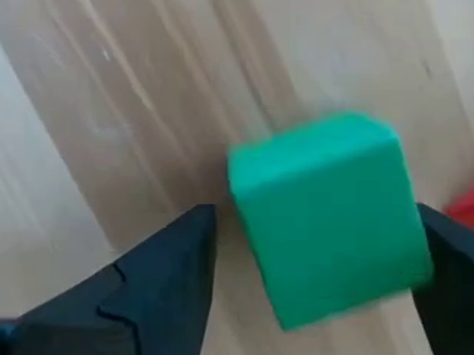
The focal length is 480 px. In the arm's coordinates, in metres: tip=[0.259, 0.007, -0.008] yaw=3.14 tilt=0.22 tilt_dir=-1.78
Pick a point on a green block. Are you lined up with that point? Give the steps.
Green block: pixel (322, 185)
Spot straight below the gripper: (317, 222)
Error right in the picture ≈ -0.002 m
Error up in the picture ≈ 0.014 m
Picture right, in the arm's axes = (cos(yaw), sin(yaw)) = (cos(3.14), sin(3.14)) = (-1.000, 0.002)
Picture up, in the arm's axes = (-sin(yaw), cos(yaw)) = (-0.002, -1.000)
Move = error right × picture right + error up × picture up = -0.002 × (-1.000, 0.002) + 0.014 × (-0.002, -1.000) = (0.002, -0.014) m
New position = tip + move = (0.259, 0.007) + (0.002, -0.014) = (0.261, -0.007) m
Distance to move = √(0.002² + (-0.014)²) = 0.014 m
Lined up (within 0.02 m)? 0.014 < 0.02, so yes
